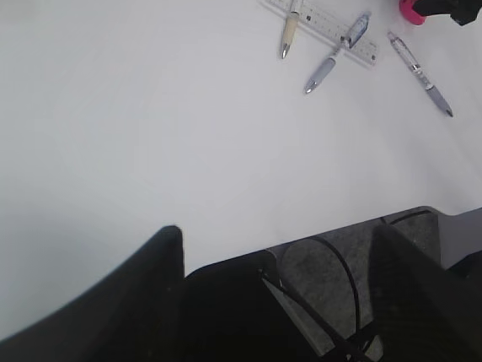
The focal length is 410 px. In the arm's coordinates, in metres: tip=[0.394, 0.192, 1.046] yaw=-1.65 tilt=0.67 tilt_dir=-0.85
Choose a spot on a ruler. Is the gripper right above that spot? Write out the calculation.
Ruler: at (324, 24)
Spot straight below the gripper: (120, 206)
Offset right in the picture: about 0.230 m
Offset up in the picture: about 0.213 m
Picture right, in the arm's axes = (cos(yaw), sin(yaw)) = (cos(-1.65), sin(-1.65)) = (-0.079, -0.997)
Picture up, in the arm's axes = (-sin(yaw), cos(yaw)) = (0.997, -0.079)
Move = offset right * picture right + offset up * picture up = 0.230 * (-0.079, -0.997) + 0.213 * (0.997, -0.079) = (0.194, -0.246) m
Goal = tip + move = (0.394, 0.192) + (0.194, -0.246) = (0.588, -0.054) m
Distance to move = sqrt(0.194^2 + (-0.246)^2) = 0.313 m
Lined up (within 0.02 m)? 0.313 >= 0.02, so no
